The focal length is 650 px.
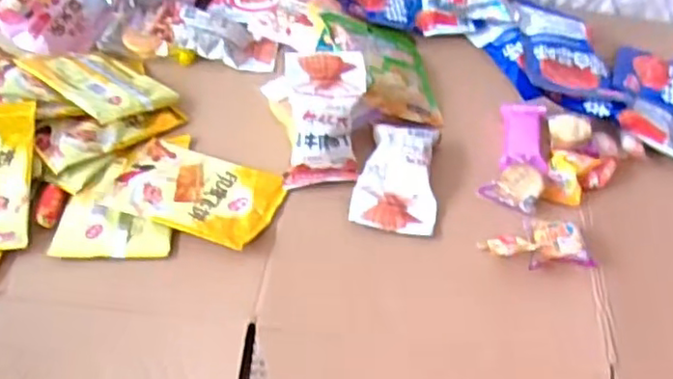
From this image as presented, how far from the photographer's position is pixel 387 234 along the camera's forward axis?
1.905 ft

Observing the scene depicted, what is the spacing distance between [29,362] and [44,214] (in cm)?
14.1

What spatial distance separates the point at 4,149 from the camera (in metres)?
0.612

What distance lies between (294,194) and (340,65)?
5.39 inches

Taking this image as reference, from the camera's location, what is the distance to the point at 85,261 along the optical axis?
0.561m

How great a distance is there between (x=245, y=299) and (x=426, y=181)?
0.199 m

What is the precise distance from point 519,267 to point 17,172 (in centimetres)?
46.4

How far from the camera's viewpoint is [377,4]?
0.793 m

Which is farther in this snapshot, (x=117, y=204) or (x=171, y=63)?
(x=171, y=63)

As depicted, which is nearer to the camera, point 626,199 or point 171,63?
point 626,199

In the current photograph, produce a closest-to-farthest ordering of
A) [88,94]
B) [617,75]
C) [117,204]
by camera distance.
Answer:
[117,204]
[88,94]
[617,75]

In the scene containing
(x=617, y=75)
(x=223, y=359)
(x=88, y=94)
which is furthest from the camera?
(x=617, y=75)

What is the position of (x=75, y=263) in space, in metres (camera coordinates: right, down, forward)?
(-0.225, 0.064, 0.559)

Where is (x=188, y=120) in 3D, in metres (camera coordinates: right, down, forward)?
(-0.159, -0.075, 0.693)

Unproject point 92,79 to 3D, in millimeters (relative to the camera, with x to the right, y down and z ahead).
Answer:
(-254, -114, 672)

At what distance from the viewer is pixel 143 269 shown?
1.833 feet

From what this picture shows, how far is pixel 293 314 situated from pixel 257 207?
11.4 cm

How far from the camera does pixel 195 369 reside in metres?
0.503

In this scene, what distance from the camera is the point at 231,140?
0.680 meters

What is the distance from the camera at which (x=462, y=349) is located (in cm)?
52.5

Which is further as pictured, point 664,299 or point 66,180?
point 66,180

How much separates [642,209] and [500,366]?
0.222m

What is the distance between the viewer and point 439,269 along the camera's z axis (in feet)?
1.846
